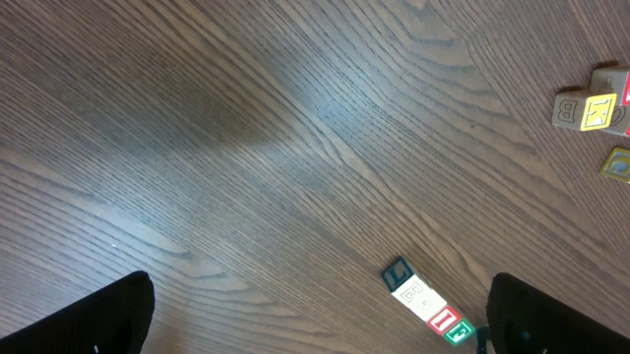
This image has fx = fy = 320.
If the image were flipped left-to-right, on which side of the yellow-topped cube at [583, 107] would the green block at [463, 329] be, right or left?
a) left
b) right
b) right

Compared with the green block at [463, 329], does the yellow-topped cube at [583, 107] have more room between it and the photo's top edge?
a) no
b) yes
a) no

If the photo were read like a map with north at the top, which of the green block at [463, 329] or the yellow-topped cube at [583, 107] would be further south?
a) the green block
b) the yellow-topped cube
a) the green block

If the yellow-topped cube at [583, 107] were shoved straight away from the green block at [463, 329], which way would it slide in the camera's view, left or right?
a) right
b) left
a) right

